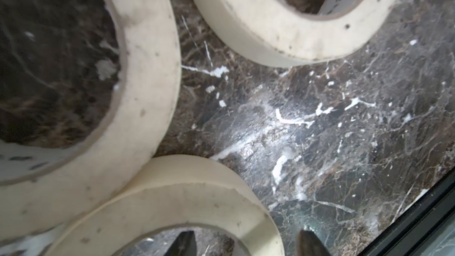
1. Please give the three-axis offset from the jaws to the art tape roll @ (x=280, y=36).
right: 0.6 inches, up: 3.1 inches, forward: 1.3 inches
